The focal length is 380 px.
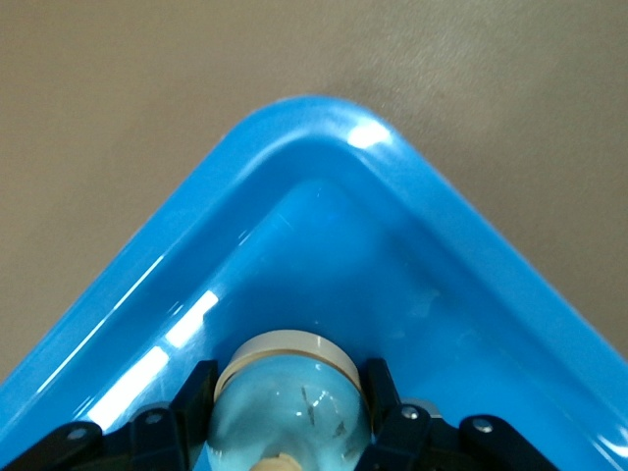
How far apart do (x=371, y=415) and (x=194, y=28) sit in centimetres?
15.9

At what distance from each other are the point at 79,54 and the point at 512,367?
21.0 centimetres

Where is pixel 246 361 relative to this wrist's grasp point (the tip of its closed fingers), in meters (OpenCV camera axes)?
(-0.014, -0.016, -0.030)

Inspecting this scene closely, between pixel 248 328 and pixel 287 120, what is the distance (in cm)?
8.4

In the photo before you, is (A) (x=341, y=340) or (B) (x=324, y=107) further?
(A) (x=341, y=340)

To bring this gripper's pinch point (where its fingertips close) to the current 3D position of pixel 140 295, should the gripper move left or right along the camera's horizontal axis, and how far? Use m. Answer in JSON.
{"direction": "left", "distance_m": 0.047}

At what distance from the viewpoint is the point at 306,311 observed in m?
0.15

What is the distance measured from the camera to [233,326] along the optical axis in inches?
6.04

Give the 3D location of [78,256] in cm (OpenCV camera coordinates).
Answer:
(-9.9, 0.8, 15.7)

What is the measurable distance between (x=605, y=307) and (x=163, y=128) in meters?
0.18

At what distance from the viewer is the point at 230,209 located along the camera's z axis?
12.2 centimetres

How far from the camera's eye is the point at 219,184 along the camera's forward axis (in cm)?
11.7

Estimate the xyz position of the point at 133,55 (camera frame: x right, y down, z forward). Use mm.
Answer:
(-71, -71, 147)

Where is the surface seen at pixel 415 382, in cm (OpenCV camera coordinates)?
(3.9, 5.8, 15.0)

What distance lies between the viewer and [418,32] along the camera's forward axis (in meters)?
0.14

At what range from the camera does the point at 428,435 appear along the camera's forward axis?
10.3 cm

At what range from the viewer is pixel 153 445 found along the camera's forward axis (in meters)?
0.10

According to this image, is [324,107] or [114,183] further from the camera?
[114,183]

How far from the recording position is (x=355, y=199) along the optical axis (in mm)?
143

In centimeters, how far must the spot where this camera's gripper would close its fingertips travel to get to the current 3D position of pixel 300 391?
4.5

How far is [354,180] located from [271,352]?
0.222ft

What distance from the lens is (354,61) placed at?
14.1 centimetres

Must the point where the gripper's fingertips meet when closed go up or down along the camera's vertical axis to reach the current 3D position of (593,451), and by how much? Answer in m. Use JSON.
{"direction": "down", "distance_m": 0.024}

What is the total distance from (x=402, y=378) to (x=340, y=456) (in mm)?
44

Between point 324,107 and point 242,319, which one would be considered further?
point 242,319
